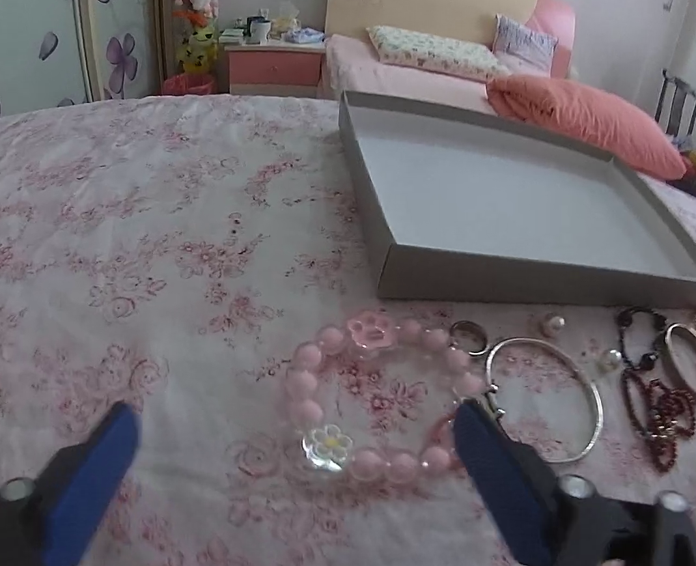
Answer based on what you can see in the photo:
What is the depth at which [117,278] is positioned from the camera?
18.2 cm

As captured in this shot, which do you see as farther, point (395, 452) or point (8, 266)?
point (8, 266)

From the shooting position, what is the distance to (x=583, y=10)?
176.4cm

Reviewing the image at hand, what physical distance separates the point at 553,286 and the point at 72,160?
355 mm

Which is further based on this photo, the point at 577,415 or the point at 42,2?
the point at 42,2

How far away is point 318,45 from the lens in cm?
165.6

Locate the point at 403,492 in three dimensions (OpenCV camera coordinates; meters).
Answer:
(0.023, 0.077, 0.134)

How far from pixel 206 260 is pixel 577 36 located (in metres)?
2.812

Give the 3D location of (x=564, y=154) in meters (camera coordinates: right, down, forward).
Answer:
(0.234, -0.136, 0.368)

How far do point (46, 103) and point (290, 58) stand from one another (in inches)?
44.28

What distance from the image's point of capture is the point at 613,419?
16.9 cm

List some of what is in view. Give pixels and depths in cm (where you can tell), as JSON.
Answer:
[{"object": "pink bead bracelet", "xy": [364, 393]}, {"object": "floral bedspread", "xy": [71, 262], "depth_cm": 18.3}]

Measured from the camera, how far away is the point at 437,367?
174 mm

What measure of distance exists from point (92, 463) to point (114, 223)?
0.585 feet

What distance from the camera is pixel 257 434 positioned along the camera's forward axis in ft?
0.461

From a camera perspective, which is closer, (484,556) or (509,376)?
(484,556)

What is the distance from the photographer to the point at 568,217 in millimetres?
299

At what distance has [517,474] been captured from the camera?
0.247ft
